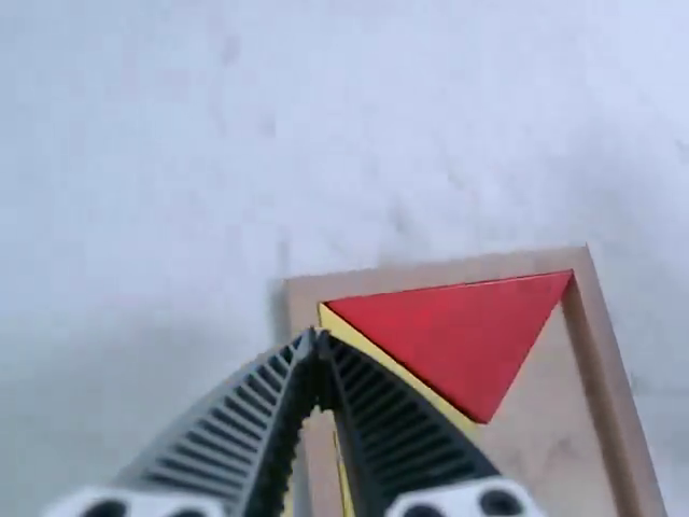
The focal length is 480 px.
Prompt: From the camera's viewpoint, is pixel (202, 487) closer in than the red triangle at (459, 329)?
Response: yes

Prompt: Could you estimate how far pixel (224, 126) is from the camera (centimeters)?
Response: about 18.1 centimeters

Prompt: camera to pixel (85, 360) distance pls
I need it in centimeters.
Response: about 15.1 centimeters

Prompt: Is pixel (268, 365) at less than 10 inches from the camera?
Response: yes

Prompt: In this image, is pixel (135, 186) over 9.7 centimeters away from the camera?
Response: yes

